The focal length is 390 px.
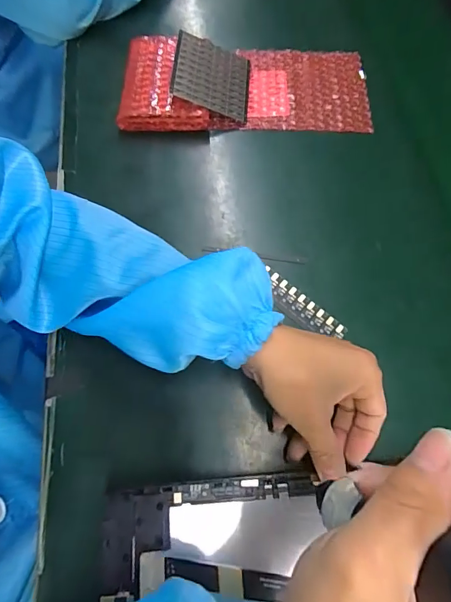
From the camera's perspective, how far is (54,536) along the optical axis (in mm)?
292

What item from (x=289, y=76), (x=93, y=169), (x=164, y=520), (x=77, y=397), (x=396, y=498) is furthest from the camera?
(x=289, y=76)

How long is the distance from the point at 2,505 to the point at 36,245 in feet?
0.67

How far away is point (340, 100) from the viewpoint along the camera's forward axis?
16.30 inches

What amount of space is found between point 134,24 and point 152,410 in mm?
474

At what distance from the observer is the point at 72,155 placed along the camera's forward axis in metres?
0.40

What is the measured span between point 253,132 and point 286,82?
0.08 m

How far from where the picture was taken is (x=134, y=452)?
12.42 inches

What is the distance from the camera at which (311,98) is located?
41.8 cm

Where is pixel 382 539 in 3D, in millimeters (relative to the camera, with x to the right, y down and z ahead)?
(52, 79, 140)

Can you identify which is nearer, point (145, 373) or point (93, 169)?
point (145, 373)

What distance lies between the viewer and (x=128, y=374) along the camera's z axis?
33.8cm

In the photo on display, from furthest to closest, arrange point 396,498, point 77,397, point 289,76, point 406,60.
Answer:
point 406,60 > point 289,76 > point 77,397 > point 396,498

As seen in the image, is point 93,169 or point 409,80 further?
point 409,80

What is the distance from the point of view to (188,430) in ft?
1.06

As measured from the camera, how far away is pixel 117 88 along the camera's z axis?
0.45 m

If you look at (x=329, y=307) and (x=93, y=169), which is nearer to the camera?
(x=329, y=307)

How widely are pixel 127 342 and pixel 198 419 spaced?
9.9 centimetres

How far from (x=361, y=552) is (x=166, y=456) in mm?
201

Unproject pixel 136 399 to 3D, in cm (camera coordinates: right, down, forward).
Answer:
(-7.5, 8.1, 33.2)

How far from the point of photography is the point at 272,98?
0.42m

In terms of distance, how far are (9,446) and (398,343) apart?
34.1cm

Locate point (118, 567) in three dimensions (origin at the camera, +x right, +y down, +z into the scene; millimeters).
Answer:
(-69, 168, 262)
